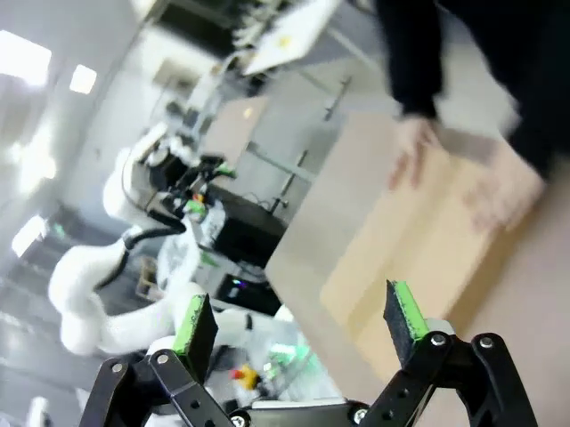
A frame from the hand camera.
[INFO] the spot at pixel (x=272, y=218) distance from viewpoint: 2.37 m
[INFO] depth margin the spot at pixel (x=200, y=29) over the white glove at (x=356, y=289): not visible
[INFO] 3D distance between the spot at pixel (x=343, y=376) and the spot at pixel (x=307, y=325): 0.18 m
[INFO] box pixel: (x=419, y=258)
